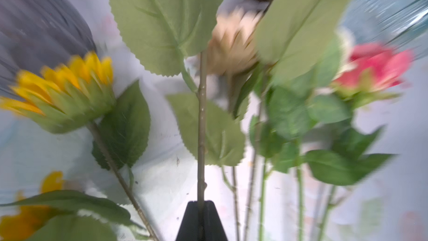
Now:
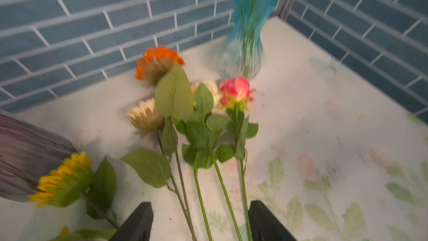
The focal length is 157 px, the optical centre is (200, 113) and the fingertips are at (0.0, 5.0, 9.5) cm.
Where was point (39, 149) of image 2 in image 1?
[35, 19]
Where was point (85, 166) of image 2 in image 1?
[105, 83]
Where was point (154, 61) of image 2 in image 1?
out of view
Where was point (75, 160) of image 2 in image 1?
[90, 65]
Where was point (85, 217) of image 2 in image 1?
[88, 157]
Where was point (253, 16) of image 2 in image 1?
out of view
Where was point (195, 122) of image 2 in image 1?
[290, 92]
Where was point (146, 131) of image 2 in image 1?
[212, 69]
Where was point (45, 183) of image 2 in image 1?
[29, 85]
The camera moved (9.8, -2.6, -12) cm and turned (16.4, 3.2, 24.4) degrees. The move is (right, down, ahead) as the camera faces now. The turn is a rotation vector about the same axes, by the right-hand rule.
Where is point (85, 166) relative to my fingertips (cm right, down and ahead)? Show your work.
Match in image 1: (105, 83)
Lens distortion: small
With the camera's turn undone = (105, 83) rotated by (-16.4, -3.2, -24.4) degrees = (96, 173)
Parallax in x = 96 − 85 = 11 px
Pixels from centre = 96 − 200 = -104 px
Depth = (focal length × move right − pixels from centre × move ahead) ÷ parallax = (157 × 9.8 − (-104) × (-12)) ÷ 11 = (1538.6 − 1248) ÷ 11 = 290.6 ÷ 11 = 26.4 cm
Right of the camera ≈ -19.3 cm
Down from the camera ≈ 8.2 cm
From the fingertips = (right, down, depth) − fingertips = (-19.3, 8.2, 26.4) − (0.0, 5.0, 9.5) = (-19.3, 3.2, 16.9) cm
Between the fingers? no
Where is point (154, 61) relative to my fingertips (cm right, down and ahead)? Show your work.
Match in image 1: out of view, so can't triangulate
Estimated depth ≈ 30.3 cm
Right of the camera ≈ -8.8 cm
Down from the camera ≈ -9.4 cm
From the fingertips = (right, down, depth) − fingertips = (-8.8, -9.4, 30.3) − (0.0, 5.0, 9.5) = (-8.8, -14.4, 20.8) cm
Between the fingers? no
